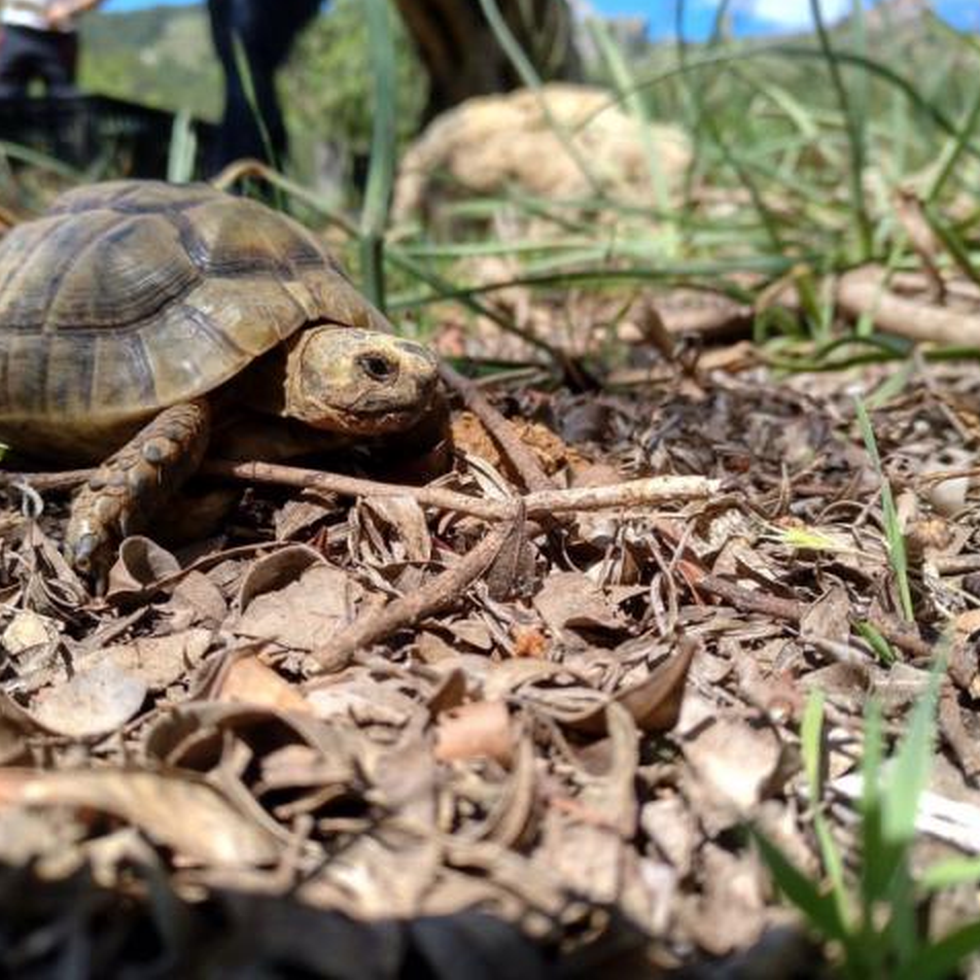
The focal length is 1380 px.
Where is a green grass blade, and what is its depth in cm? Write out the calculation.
Pixel: (888, 517)
Opposite edges: (861, 400), (911, 620)
Size in the image = √((911 - 861)² + (620 - 400)²) = 226 px
True size ≈ 5.5 cm
Distance from the camera = focal length × true size / size in the image = 1380 × 5.5 / 226 = 33.6 cm
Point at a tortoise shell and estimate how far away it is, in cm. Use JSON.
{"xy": [124, 313], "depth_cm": 41.2}
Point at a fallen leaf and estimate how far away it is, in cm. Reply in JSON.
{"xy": [138, 806], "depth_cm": 25.3}
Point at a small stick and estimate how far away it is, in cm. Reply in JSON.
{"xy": [324, 480], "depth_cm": 38.7}
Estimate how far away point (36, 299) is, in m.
0.424
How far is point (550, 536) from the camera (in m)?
0.376
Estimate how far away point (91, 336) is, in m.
0.412
